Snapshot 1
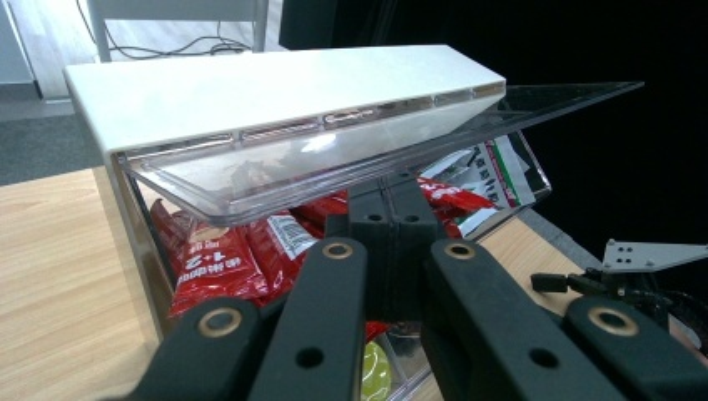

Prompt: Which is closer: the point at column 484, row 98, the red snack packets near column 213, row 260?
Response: The closer one is the red snack packets near column 213, row 260.

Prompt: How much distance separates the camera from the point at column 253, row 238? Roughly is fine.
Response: Its depth is about 15 centimetres.

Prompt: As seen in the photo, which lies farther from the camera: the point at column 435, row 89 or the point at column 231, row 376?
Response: the point at column 435, row 89

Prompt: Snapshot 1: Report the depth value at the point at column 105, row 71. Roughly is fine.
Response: The camera is 16 centimetres from the point at column 105, row 71.

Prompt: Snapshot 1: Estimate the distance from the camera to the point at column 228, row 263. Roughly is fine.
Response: 12 centimetres or so.

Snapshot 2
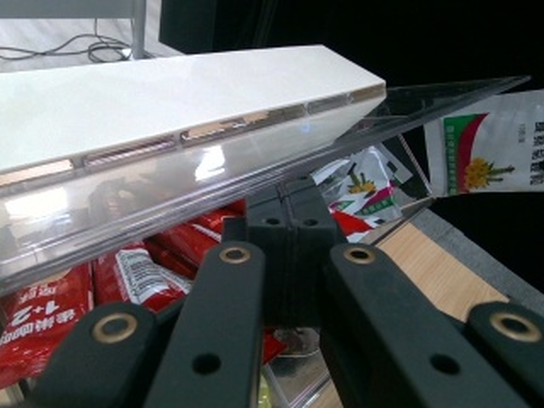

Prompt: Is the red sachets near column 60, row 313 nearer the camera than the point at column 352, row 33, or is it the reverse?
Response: It's the red sachets near column 60, row 313.

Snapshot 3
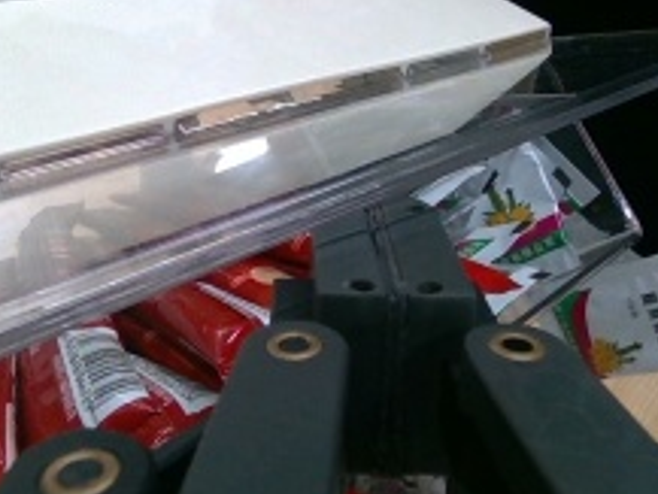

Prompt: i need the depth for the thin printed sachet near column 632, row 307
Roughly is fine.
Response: Maybe 33 centimetres.

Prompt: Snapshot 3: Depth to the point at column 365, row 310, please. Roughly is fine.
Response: It's 9 centimetres away.

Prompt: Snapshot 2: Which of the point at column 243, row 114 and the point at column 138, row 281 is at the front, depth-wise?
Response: The point at column 138, row 281 is nearer the lens.

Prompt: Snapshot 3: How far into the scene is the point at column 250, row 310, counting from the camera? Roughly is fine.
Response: Approximately 14 centimetres.

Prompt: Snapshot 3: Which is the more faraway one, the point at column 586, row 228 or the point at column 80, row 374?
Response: The point at column 586, row 228, it's more distant.

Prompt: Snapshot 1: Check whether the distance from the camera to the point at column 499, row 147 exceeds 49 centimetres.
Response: no

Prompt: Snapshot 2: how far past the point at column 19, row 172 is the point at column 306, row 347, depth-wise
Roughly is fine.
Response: 17 centimetres.

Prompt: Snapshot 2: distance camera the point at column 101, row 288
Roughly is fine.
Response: About 12 centimetres from the camera.

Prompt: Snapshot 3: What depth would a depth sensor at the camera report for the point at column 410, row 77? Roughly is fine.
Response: Roughly 22 centimetres from the viewpoint.

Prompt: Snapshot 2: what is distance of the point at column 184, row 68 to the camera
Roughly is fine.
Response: Around 20 centimetres.

